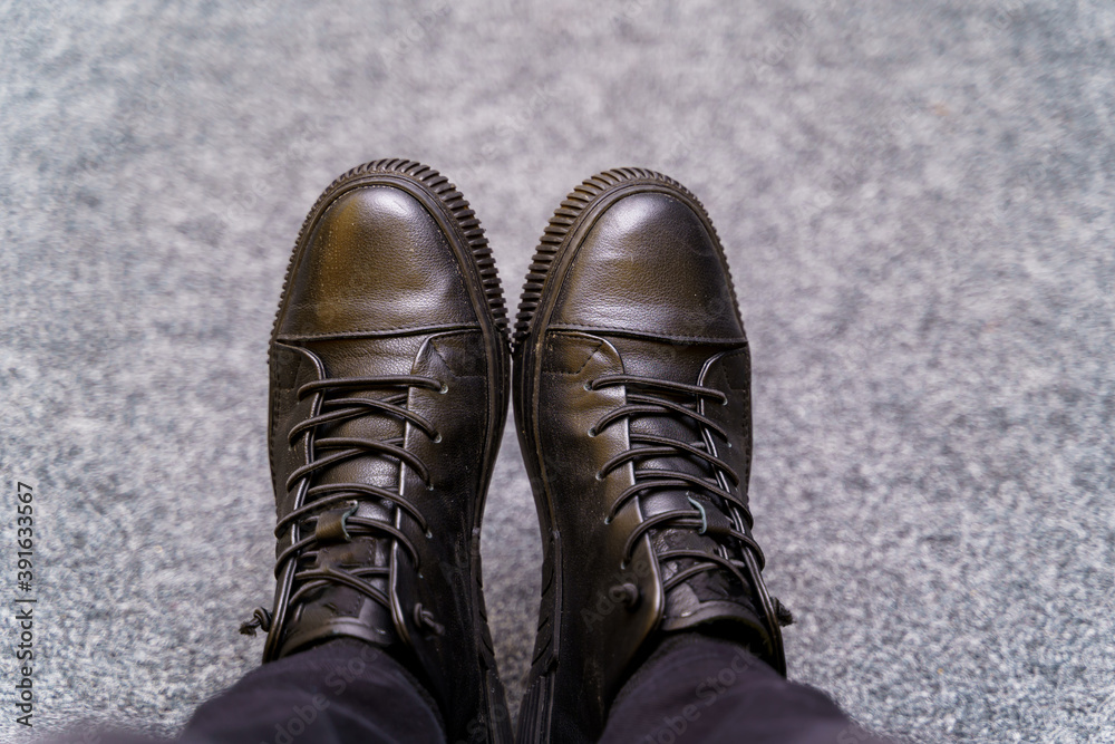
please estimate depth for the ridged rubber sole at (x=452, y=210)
387 mm
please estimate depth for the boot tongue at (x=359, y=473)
360 mm
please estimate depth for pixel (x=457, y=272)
387 mm
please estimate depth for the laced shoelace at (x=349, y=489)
349 mm
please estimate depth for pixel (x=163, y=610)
416 mm
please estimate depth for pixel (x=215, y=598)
414 mm
